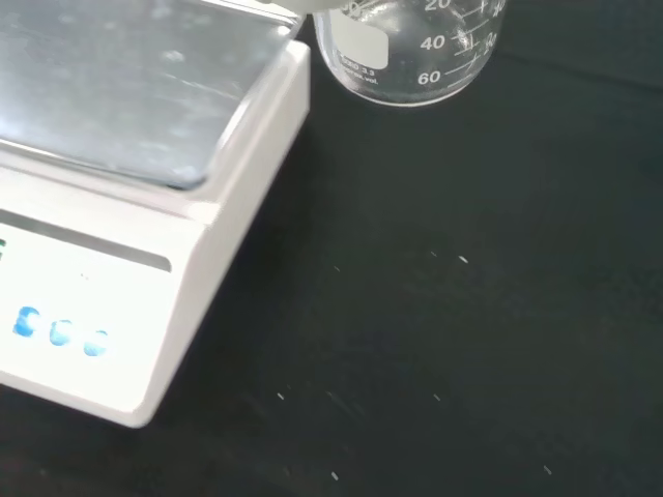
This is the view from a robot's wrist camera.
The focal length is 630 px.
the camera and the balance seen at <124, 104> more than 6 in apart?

Yep.

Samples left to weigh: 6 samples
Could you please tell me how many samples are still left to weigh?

6 samples

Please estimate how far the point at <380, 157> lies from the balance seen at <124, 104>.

About 6.4 in.

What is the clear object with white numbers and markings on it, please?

A piece of glass labware

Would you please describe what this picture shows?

The picture shows part of a white device with a shiny metal top and blue buttons, beside clear graduated glassware on a dark surface with small scratches or specks.

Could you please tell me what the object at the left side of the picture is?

It is a white electronic balance with a metal weighing pan.

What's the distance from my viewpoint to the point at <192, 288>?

About 11.6 in.

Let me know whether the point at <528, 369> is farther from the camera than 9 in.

Yep.

